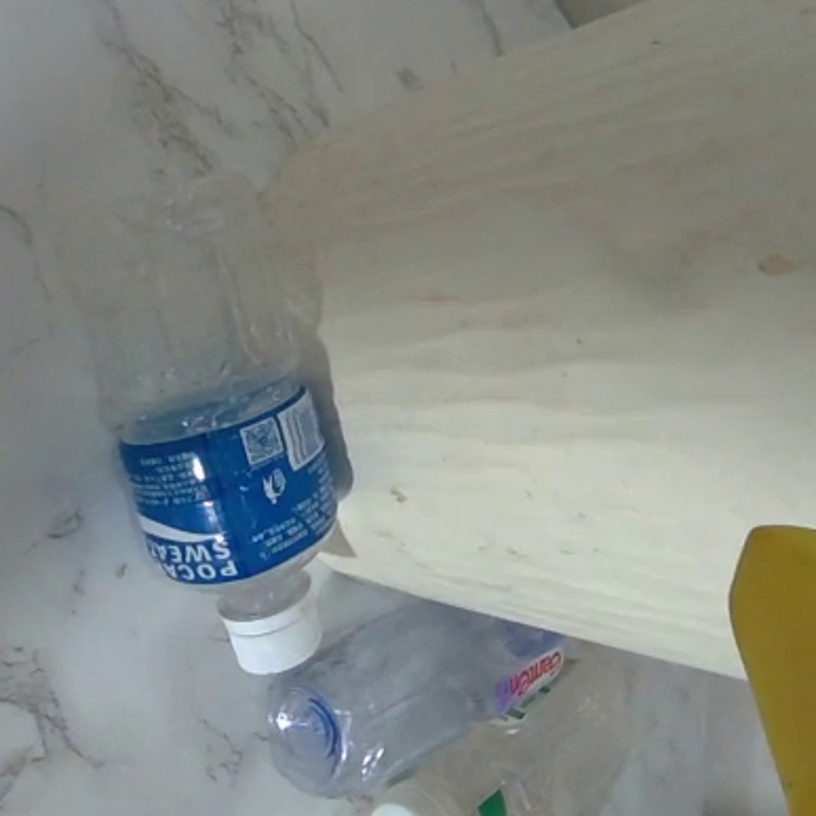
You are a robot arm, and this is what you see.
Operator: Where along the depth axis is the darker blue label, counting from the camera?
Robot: 24.1 centimetres
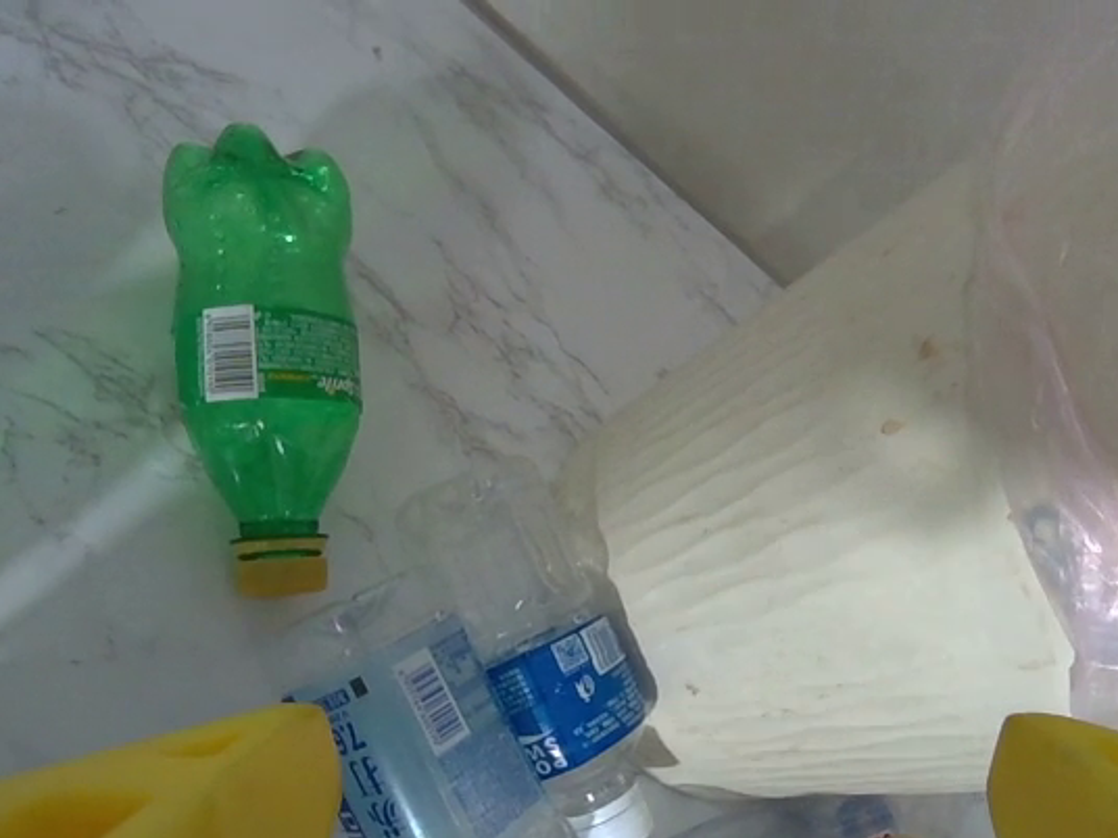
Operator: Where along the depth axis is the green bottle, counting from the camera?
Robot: 27.7 centimetres
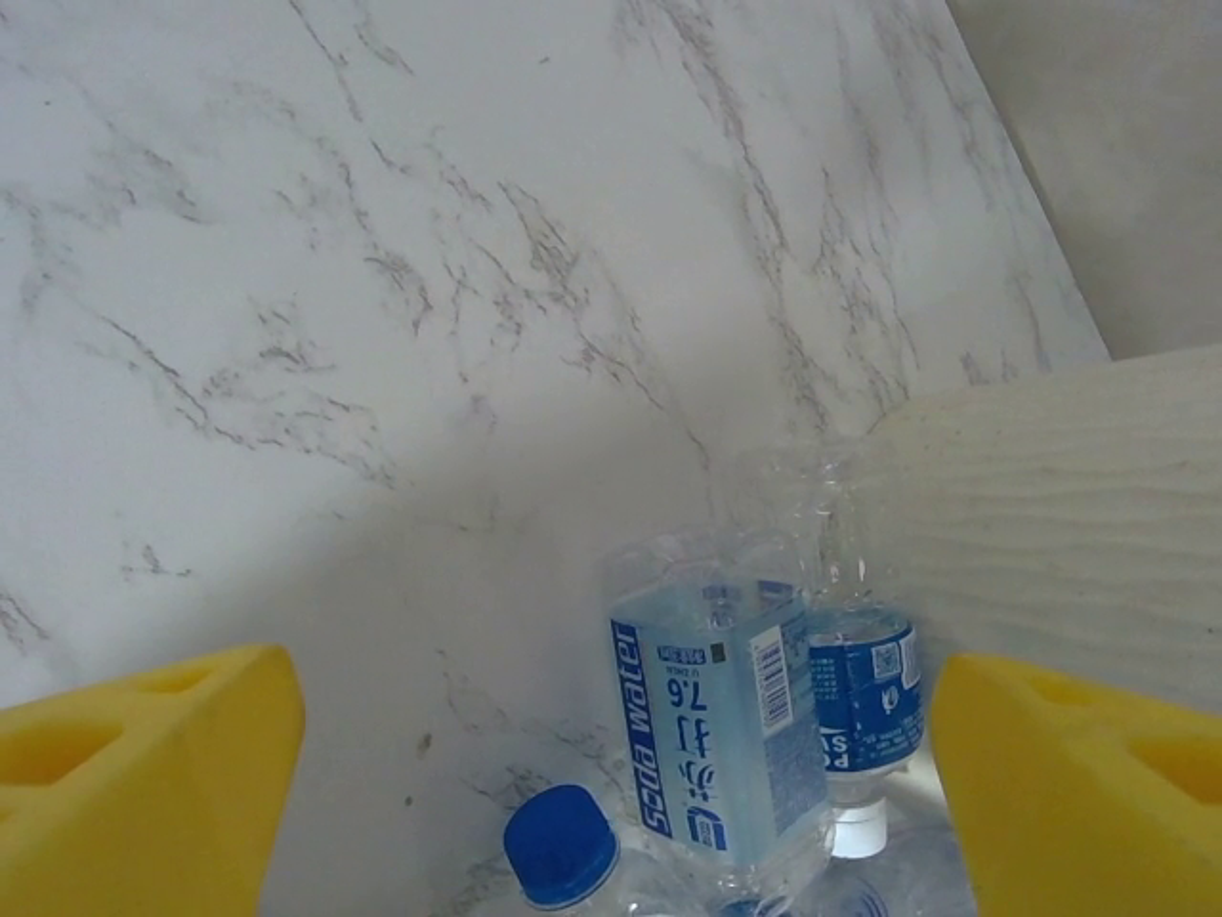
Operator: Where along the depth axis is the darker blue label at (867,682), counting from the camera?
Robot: 26.5 centimetres
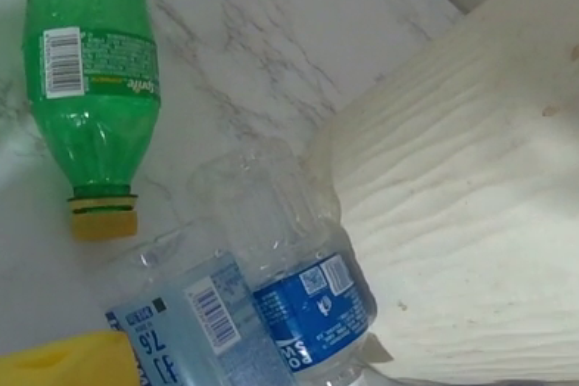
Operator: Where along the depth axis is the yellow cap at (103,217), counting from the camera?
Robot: 27.2 centimetres
